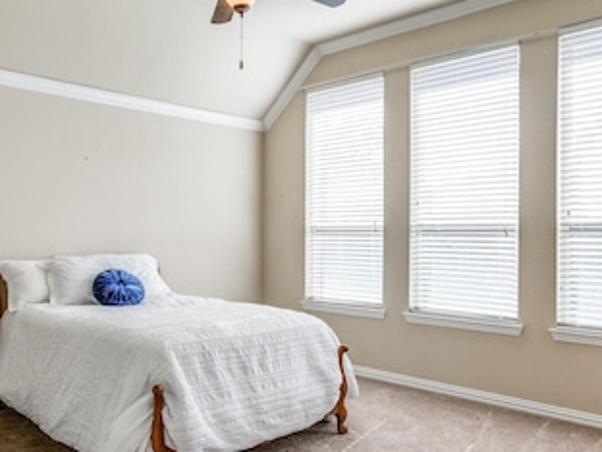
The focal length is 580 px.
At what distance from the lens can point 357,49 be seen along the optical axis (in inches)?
195

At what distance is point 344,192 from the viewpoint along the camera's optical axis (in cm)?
504

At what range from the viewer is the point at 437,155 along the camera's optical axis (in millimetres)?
4474

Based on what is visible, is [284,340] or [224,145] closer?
[284,340]

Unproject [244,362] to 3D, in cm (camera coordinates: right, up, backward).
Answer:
(-30, -70, -294)

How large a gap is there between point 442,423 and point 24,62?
12.0 feet

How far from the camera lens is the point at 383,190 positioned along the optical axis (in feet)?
15.7

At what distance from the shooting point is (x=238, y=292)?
545 centimetres

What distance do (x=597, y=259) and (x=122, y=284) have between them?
9.86 ft

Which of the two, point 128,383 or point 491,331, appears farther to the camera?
point 491,331

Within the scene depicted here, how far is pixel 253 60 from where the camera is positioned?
4.91 metres

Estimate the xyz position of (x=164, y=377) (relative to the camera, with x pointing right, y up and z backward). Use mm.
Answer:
(-618, -684, -2543)

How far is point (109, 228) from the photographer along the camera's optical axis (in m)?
4.45

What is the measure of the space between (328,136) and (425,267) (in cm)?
147

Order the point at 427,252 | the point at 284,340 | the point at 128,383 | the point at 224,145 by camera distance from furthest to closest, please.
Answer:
the point at 224,145, the point at 427,252, the point at 284,340, the point at 128,383

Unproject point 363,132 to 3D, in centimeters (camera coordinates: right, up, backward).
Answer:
(50, 78, -492)

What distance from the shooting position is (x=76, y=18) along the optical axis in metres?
3.78

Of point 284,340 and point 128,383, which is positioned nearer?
point 128,383

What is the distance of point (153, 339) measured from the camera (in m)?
2.68

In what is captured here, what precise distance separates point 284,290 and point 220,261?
684 mm

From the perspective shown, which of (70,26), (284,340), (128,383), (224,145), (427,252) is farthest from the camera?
(224,145)

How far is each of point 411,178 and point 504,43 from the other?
113 cm

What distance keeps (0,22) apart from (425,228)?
3.30 metres
